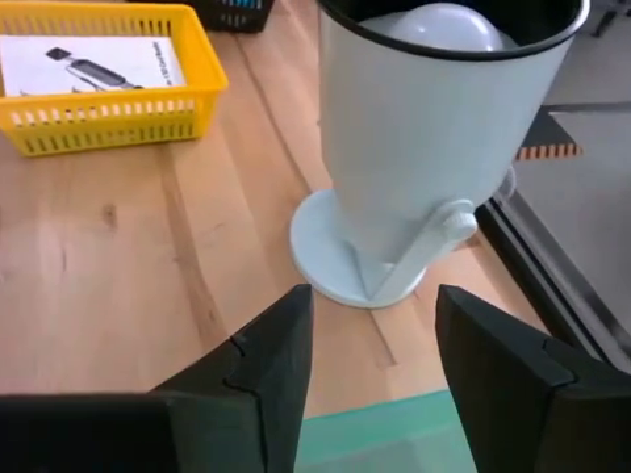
**Question:** distance camera the point at <220, 195>
Answer in centimetres. A rough figure will do.
**Answer:** 32 cm

**Question:** How far do you reckon the point at <188, 151> is from the point at <209, 285> (centimetres)? A rough figure will do.
**Answer:** 12 cm

**Question:** How far from the camera would you say the point at <82, 322> is (centimetres)? A rough figure will do.
**Answer:** 25 cm

**Question:** From the camera's point of view, is the point at <188, 202> more than 13 cm away?
**Answer:** yep

**Question:** Camera-to-point at <209, 285> range (centimetres)? A rough figure will do.
**Answer:** 28 cm

**Question:** Say the depth of the point at <137, 91>. Answer in centimetres. A rough figure will do.
**Answer:** 29 cm

**Question:** Please report the distance between the lens and the point at <385, 46>. Answer in centimetres. A rough figure will do.
**Answer:** 14 cm

**Question:** Guess how far the point at <188, 151> is from the lens. Answer in centimetres. A rough figure will do.
**Answer:** 34 cm

